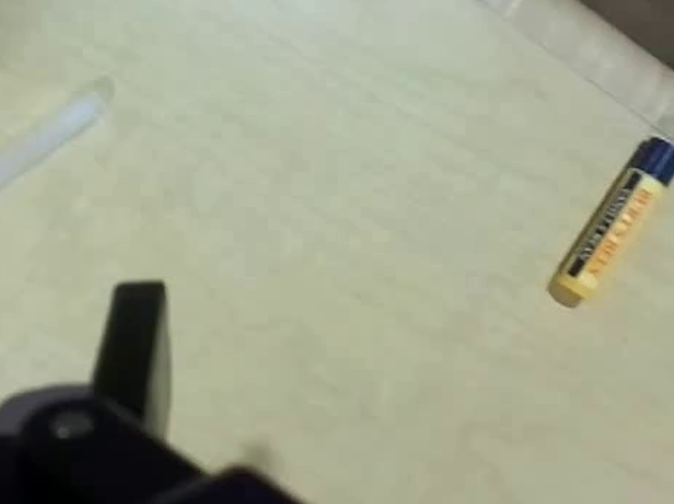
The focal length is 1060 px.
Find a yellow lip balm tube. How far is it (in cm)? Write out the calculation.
Position in the image: (618, 222)
Opposite edges: (562, 302), (670, 141)
Apparent size = √((670 - 562)² + (302 - 141)²) = 194 px
Physical size ≈ 7.5 cm
Depth = focal length · physical size / apparent size = 1060 · 7.5 / 194 = 41.0 cm
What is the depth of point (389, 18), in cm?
40.2
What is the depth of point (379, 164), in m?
0.41
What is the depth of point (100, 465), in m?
0.11
